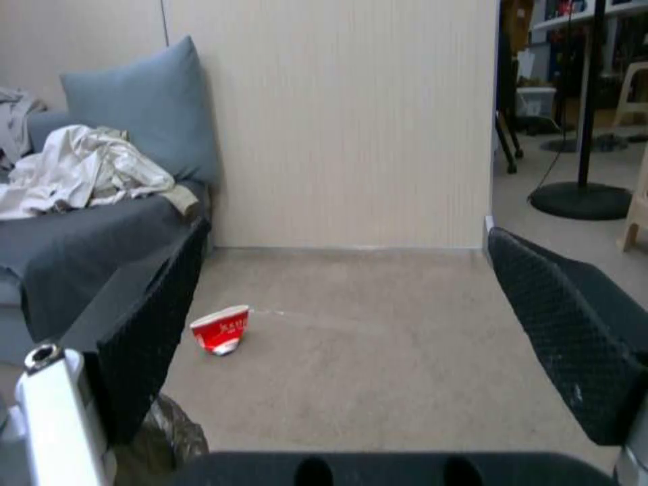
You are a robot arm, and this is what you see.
Can you see the cream ribbed wall panel? True or false? -> True.
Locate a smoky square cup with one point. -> I don't see a smoky square cup.
